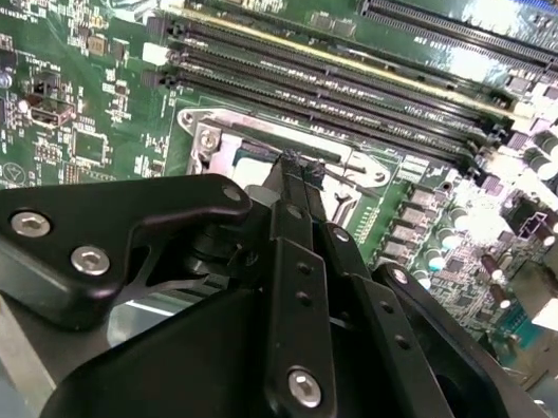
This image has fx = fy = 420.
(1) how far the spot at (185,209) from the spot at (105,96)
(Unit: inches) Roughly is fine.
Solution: 5 in
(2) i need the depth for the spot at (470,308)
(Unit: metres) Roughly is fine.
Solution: 0.24 m
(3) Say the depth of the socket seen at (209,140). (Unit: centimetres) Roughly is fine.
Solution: 19 cm
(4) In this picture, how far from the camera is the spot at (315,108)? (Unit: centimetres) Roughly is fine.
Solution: 19 cm
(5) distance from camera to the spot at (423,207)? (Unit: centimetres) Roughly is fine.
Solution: 21 cm
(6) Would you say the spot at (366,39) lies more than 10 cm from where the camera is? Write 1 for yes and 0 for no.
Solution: 1
